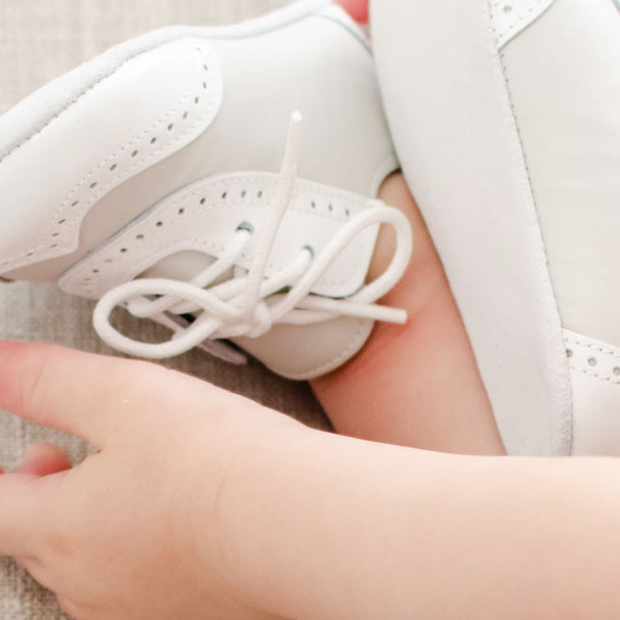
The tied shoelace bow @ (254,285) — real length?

52 millimetres.

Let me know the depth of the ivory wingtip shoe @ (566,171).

251 millimetres.

